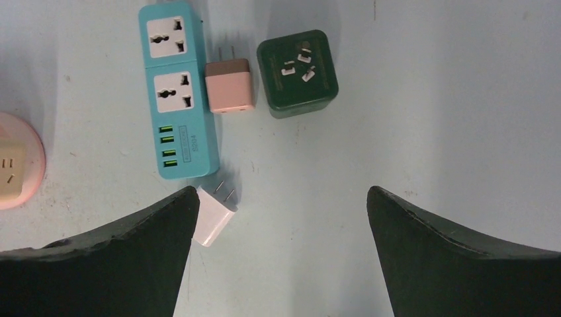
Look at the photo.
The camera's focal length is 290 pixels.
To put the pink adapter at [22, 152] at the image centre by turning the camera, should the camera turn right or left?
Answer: Left
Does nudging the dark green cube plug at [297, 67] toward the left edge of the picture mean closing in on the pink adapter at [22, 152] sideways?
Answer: Yes
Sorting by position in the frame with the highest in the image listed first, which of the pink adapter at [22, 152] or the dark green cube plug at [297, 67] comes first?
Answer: The dark green cube plug
